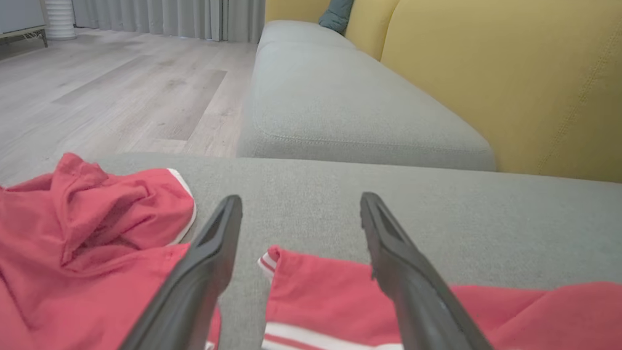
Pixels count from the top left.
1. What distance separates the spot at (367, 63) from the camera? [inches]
roughly 47.9 inches
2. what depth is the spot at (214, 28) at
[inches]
roughly 130.6 inches
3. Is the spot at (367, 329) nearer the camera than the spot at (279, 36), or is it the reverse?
the spot at (367, 329)
